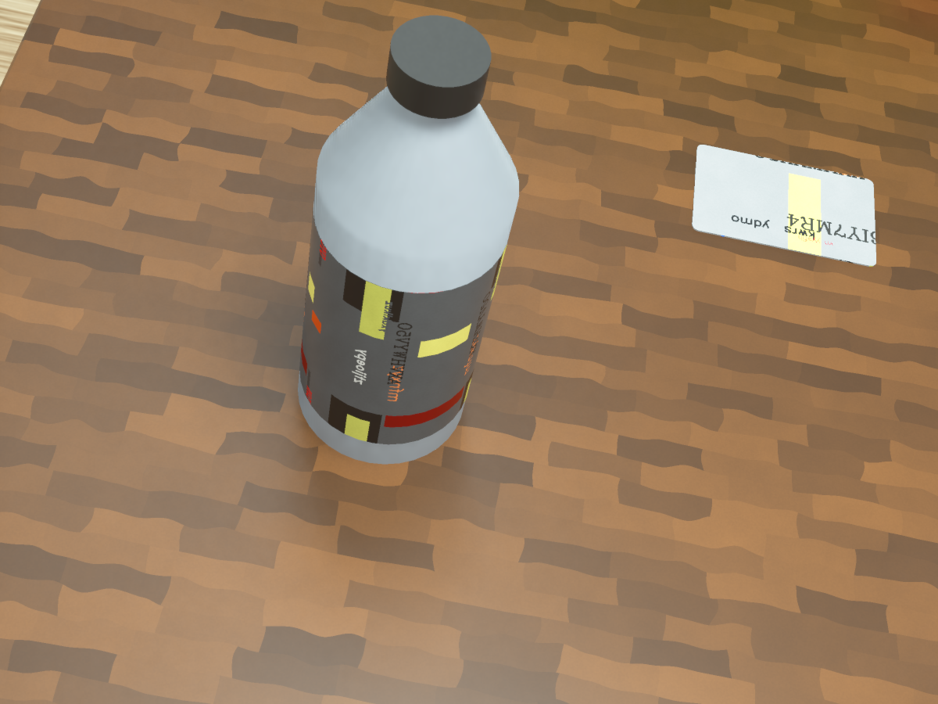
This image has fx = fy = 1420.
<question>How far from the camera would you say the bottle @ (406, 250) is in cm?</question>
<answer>44.4</answer>
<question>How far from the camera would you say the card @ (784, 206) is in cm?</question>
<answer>65.8</answer>
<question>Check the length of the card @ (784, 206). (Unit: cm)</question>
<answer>8.6</answer>
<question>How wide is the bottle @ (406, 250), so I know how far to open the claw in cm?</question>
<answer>6.4</answer>
